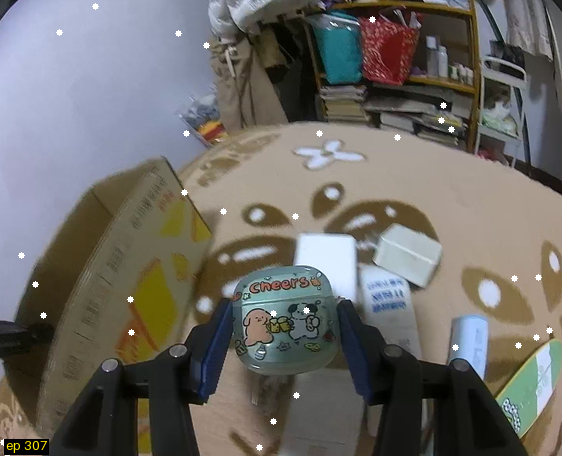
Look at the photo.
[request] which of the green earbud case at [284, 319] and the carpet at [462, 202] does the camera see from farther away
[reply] carpet
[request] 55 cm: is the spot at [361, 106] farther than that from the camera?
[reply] Yes
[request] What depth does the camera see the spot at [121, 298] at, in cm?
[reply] 13.0
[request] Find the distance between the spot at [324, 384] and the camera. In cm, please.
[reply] 13.4
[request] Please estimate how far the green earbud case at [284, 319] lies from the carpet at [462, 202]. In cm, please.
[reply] 25.5
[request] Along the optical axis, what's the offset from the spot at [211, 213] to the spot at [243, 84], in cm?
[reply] 63.0
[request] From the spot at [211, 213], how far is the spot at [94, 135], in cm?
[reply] 96.6
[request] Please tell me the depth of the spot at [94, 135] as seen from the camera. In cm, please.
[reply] 77.6
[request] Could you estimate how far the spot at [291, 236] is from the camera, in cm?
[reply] 24.3
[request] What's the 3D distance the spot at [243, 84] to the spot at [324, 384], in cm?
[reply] 111.1
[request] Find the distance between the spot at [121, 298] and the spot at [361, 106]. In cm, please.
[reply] 105.4
